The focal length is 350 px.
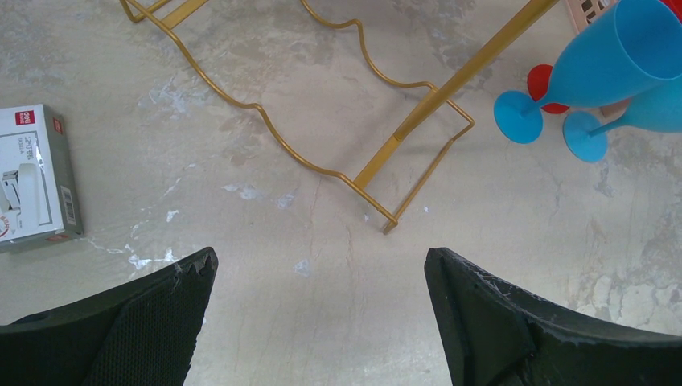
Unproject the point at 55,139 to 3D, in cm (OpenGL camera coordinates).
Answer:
(-24.9, 4.9, -29.3)

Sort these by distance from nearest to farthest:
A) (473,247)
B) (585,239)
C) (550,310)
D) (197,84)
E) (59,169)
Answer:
(550,310), (59,169), (197,84), (473,247), (585,239)

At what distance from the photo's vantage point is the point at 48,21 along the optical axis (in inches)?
13.06

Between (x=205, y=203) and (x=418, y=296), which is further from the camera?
(x=418, y=296)

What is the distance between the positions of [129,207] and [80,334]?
283 millimetres

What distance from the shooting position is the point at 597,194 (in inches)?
18.05

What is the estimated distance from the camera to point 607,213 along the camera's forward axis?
1.495 feet

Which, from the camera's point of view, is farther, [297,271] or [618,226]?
[618,226]

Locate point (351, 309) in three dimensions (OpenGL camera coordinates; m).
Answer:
(0.005, -0.113, -0.345)

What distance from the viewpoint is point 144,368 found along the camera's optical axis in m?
0.094

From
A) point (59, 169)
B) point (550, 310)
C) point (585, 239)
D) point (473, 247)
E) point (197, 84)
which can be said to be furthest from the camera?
point (585, 239)

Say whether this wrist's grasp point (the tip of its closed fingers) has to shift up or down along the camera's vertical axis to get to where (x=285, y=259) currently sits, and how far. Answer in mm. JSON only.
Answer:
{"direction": "down", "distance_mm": 37}

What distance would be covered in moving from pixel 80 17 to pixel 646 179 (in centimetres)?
72.4

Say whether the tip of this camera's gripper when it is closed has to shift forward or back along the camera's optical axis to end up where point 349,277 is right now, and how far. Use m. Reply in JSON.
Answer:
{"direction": "forward", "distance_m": 0.203}

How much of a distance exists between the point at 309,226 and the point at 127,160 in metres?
0.183

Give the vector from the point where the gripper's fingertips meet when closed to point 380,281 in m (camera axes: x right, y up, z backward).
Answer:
(0.044, -0.064, -0.210)

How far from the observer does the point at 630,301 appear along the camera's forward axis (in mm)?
434

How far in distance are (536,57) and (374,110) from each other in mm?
269

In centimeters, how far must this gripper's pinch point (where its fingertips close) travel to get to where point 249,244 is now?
20.6

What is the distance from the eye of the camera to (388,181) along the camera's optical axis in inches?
15.18

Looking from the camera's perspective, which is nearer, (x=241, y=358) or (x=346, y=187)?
(x=241, y=358)

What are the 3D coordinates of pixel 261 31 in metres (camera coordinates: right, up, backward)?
(-0.095, 0.185, -0.386)

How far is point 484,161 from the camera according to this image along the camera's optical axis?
16.69 inches

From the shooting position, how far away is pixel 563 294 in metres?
0.411

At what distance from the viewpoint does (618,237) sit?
1.481 ft

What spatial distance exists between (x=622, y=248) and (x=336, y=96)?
419 millimetres

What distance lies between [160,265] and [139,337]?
248mm
